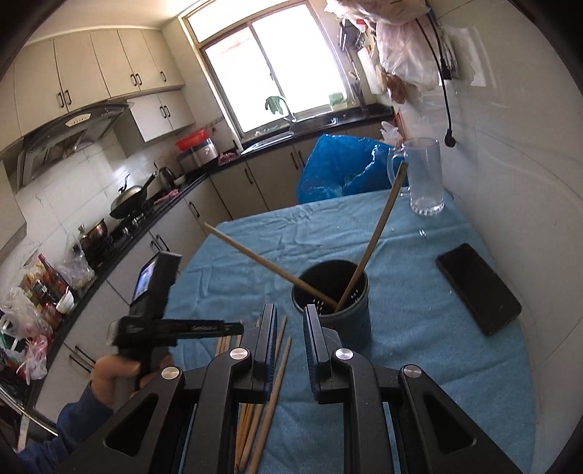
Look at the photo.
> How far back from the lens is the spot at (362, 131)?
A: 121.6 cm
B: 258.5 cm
A
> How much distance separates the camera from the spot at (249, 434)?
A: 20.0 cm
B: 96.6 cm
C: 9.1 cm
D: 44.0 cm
A
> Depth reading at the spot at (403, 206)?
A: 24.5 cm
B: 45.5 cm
B
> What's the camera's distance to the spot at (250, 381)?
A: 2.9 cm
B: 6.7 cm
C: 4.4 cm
B
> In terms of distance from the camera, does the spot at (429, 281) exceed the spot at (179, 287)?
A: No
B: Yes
A
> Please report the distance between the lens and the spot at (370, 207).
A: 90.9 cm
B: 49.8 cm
B
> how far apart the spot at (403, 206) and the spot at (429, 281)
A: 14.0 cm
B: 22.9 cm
B
